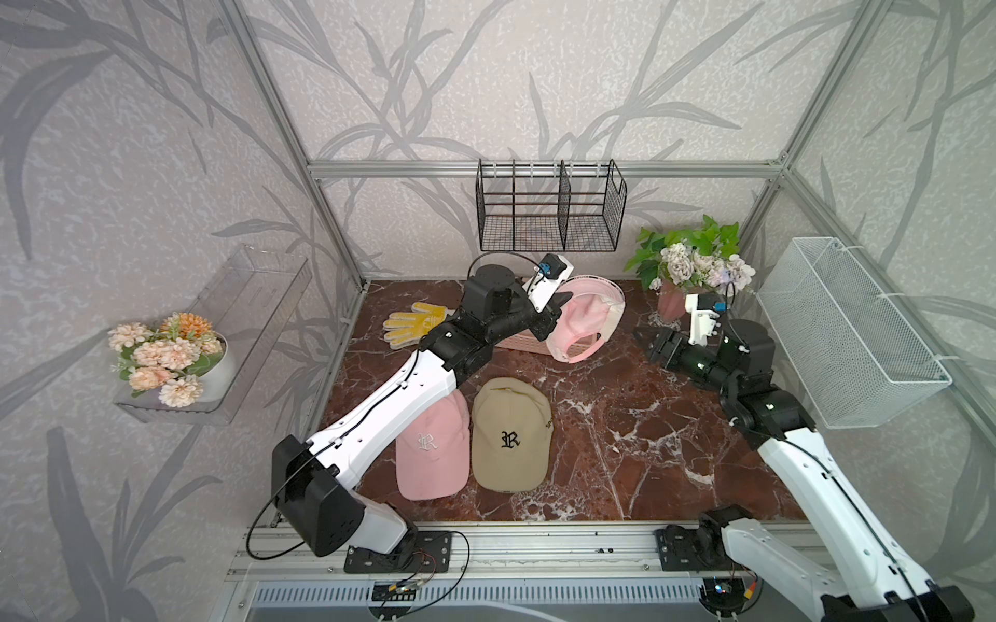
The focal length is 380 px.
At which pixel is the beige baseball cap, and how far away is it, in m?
(511, 421), 0.830 m
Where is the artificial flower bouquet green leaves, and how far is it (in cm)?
(707, 255), 87.0 cm
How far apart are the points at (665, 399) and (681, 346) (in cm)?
38.7
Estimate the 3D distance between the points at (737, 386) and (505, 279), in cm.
36.5
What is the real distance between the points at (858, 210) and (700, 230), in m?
0.29
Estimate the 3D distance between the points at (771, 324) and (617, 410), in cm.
40.1
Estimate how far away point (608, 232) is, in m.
0.97
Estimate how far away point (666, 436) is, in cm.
91.0
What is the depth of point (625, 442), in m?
0.90
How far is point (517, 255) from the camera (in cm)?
51.4
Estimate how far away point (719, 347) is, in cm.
56.7
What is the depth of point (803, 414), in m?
0.51
